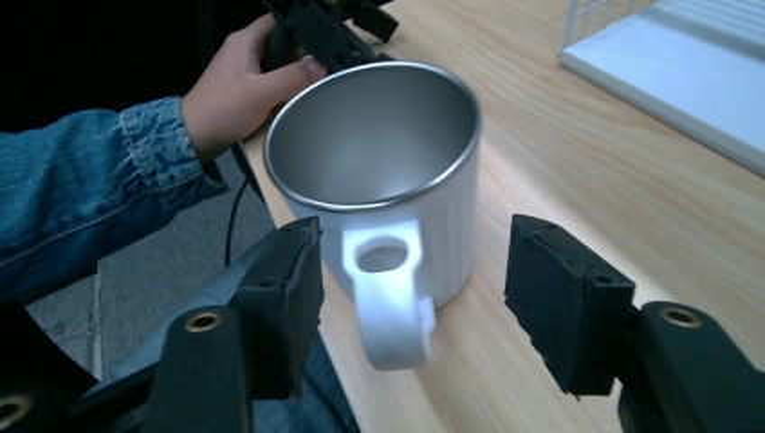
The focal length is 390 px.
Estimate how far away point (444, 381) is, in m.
0.186
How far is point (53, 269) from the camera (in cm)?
27.4
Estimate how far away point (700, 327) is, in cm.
6.3
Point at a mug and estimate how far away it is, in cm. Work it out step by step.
Position in the image: (370, 156)
Edge pixels: (337, 73), (456, 292)
Span in pixels = sqrt((456 - 337)^2 + (292 - 73)^2) = 249 px
Real span: about 12.2 cm
Distance = focal length * real span / span in pixels = 390 * 12.2 / 249 = 19.1 cm
